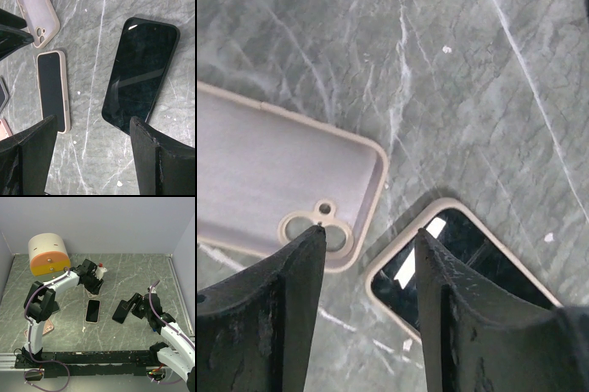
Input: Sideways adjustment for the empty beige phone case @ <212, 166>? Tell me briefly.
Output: About 8 cm to the left.
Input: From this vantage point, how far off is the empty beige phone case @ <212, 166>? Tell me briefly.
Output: Roughly 19 cm.
